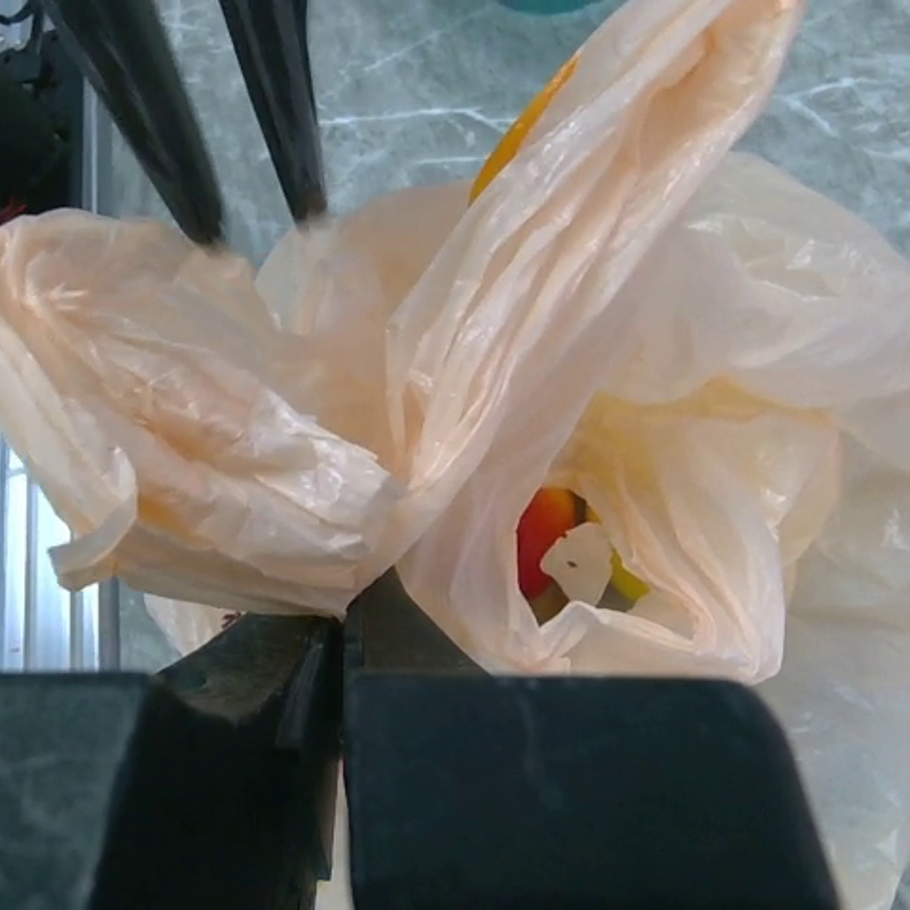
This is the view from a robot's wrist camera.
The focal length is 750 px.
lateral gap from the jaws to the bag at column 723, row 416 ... 9cm right
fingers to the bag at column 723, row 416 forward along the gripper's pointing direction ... 5cm
